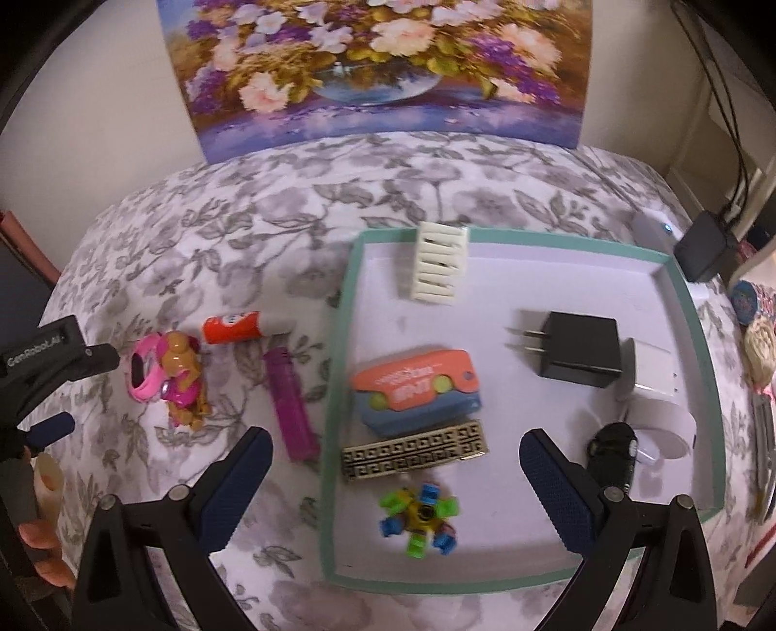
Question: What's the grasp width for the patterned bar?
Answer: 20mm wide.

Question: The black toy car — depth?
Answer: About 132mm.

